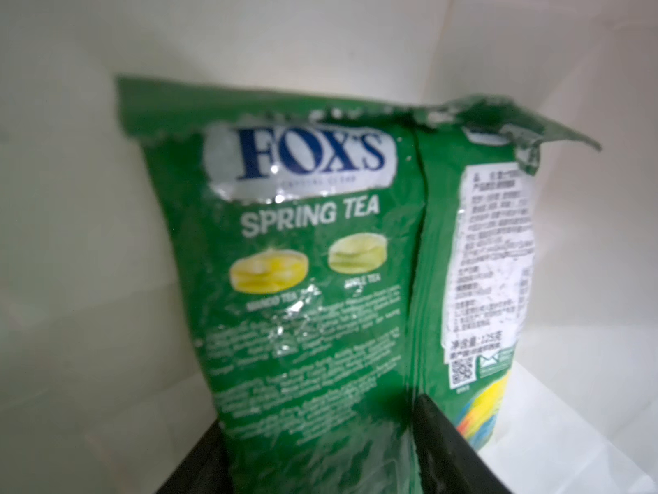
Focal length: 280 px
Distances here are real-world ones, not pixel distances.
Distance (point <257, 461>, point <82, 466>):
0.09 m
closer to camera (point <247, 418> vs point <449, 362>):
point <247, 418>
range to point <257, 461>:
0.07 m
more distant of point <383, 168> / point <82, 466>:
point <82, 466>
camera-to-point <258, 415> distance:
0.07 m
